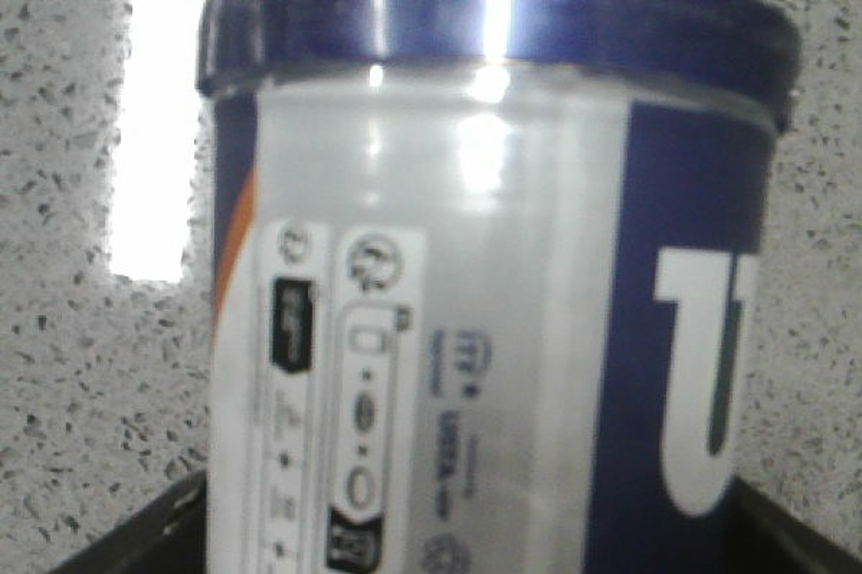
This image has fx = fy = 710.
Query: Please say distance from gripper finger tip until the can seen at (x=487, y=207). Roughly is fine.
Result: Roughly 7 cm.
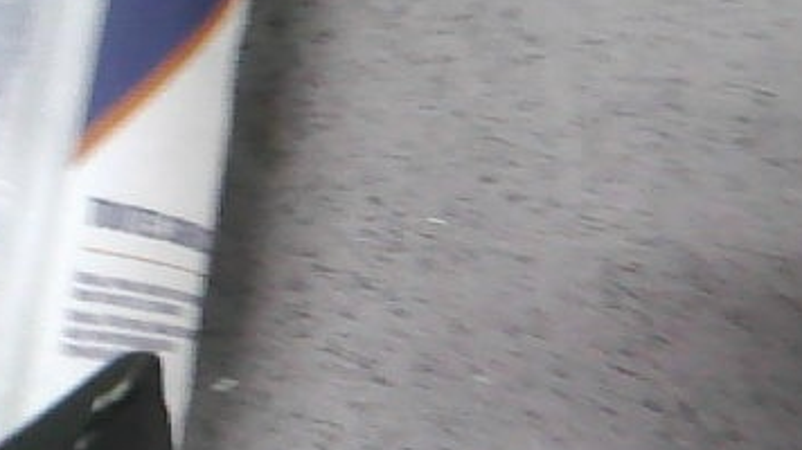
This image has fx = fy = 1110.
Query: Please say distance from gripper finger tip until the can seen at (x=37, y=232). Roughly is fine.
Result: Roughly 17 cm.
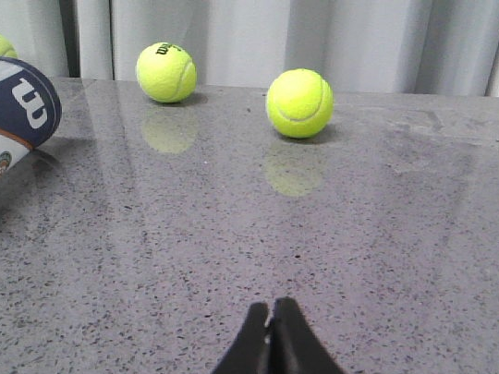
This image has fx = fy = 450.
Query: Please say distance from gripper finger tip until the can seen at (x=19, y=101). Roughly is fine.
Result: Roughly 30 cm.
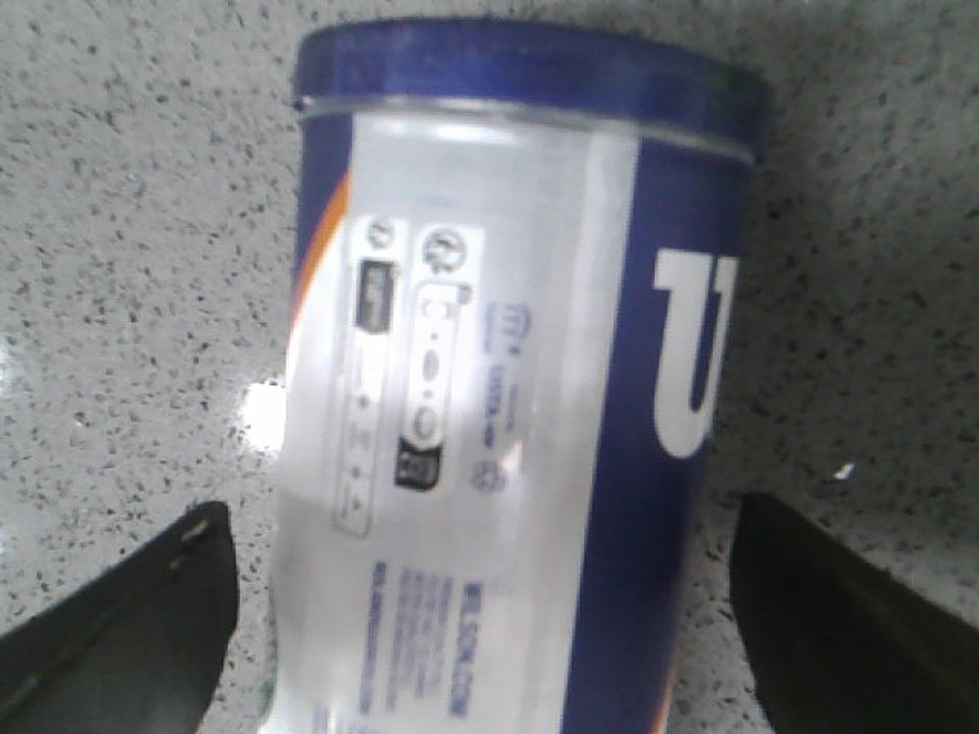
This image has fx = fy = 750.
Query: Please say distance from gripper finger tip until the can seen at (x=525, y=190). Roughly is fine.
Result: Roughly 6 cm.
